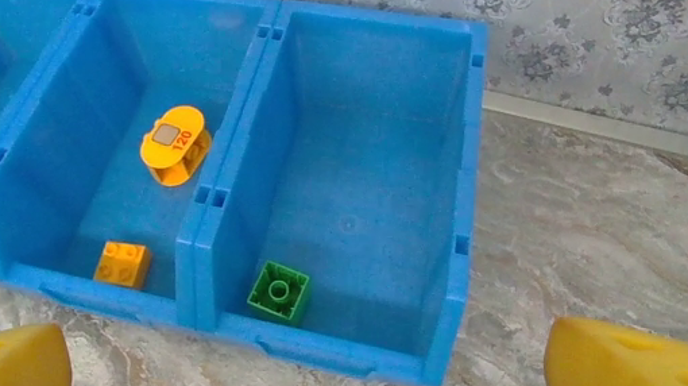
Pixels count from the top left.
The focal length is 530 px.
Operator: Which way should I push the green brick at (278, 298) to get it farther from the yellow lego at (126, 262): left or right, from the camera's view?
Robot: Right
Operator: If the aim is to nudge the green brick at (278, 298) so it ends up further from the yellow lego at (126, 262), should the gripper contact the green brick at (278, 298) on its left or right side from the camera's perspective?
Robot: Left
